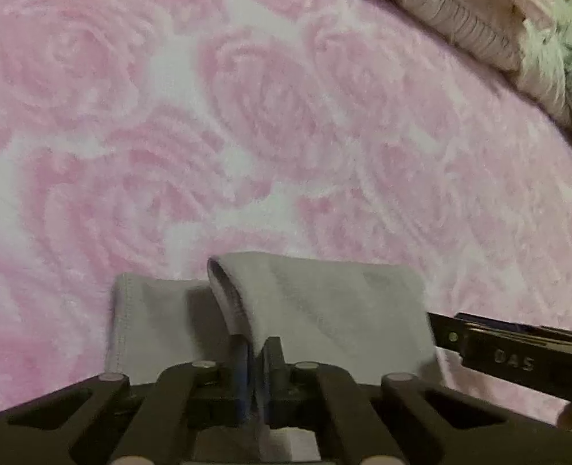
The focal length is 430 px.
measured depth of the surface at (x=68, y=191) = 178 millimetres
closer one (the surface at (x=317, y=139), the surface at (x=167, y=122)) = The surface at (x=167, y=122)
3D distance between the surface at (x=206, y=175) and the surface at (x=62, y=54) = 112 millimetres
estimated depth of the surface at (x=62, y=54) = 206 millimetres
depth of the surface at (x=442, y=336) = 234 millimetres
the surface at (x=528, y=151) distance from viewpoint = 559 millimetres
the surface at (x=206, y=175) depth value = 227 millimetres
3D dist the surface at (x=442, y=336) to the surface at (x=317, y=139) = 153 millimetres
